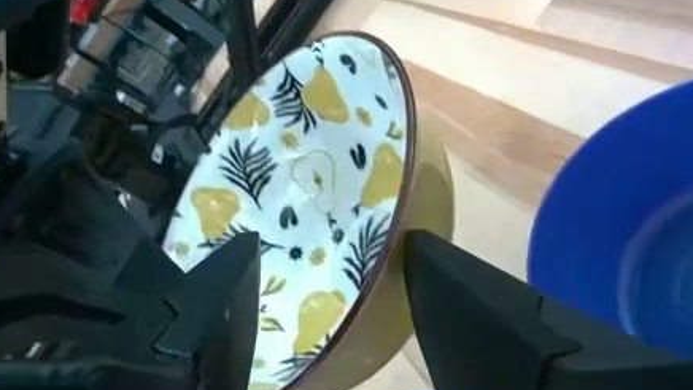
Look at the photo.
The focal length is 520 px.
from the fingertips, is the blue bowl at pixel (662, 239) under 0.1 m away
no

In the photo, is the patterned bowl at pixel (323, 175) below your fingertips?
no

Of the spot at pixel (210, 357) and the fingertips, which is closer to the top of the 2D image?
the fingertips

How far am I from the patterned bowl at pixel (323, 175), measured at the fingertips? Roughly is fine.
3 in

